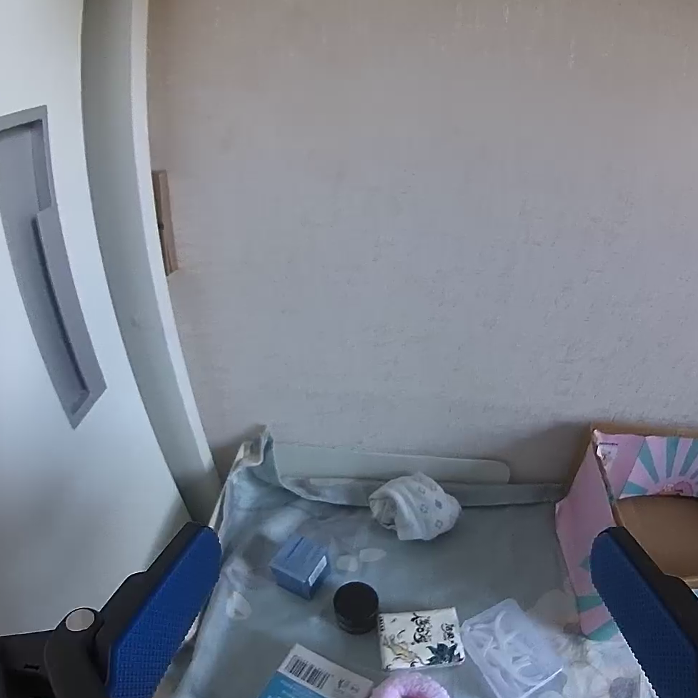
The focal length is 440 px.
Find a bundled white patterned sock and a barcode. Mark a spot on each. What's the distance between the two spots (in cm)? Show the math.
Bundled white patterned sock: pixel (412, 506), depth ~ 38.5 cm
Barcode: pixel (308, 673), depth ~ 26.9 cm
Gap across the image ~ 12.8 cm
Depth gap = 38.5 - 26.9 = 11.6 cm
Total distance = sqrt(gap across the image**2 + depth gap**2) = sqrt(12.8**2 + 11.6**2) = 17.3 cm
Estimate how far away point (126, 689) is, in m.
0.056
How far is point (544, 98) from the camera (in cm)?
23.6
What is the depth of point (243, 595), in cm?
32.7
